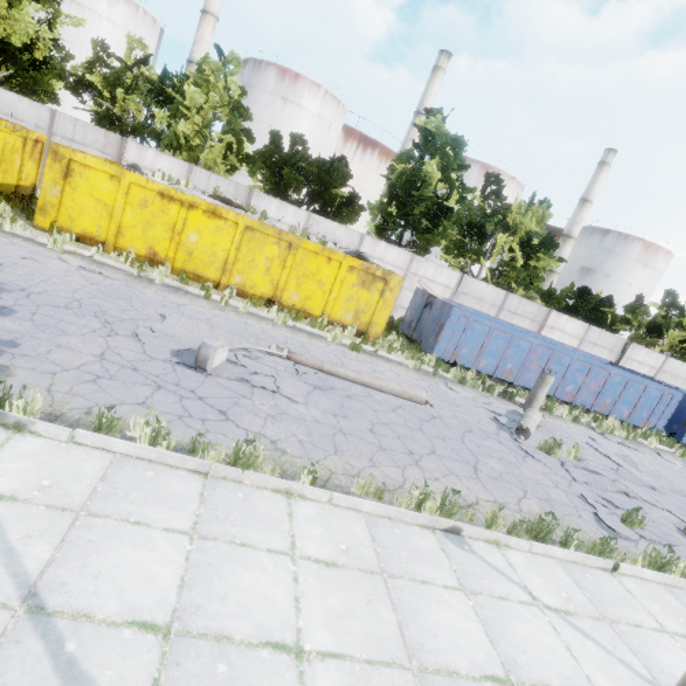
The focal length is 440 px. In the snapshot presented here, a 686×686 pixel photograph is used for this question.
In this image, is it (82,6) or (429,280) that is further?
(82,6)

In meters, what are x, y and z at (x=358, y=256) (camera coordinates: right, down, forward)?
(0.56, -3.18, 16.17)

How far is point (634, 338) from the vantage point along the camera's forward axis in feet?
106

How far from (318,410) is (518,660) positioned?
192 inches

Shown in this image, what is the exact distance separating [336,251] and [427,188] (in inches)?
422

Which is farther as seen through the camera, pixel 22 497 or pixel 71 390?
pixel 71 390

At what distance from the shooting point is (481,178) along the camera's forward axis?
5209cm

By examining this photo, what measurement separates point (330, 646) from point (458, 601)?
5.67 ft

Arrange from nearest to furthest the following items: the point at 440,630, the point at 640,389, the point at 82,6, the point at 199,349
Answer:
the point at 440,630 < the point at 199,349 < the point at 640,389 < the point at 82,6

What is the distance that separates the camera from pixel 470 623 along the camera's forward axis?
4384 millimetres

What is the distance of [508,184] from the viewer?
5288cm

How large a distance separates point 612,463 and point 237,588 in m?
12.3

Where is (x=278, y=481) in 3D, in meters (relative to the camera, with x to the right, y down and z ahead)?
(-0.77, 1.65, 5.22)

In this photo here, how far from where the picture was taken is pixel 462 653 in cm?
398

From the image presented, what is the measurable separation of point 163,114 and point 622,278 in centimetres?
5898

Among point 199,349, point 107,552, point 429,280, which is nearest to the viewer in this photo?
point 107,552

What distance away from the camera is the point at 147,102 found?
24788 mm

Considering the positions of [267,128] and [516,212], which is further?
[267,128]

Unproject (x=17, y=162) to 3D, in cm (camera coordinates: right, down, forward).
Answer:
(-1163, -646, 1555)

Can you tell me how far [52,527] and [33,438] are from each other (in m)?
1.34

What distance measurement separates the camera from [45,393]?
5.37 metres

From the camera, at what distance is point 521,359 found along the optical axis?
58.0 ft

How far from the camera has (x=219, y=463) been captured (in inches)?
210
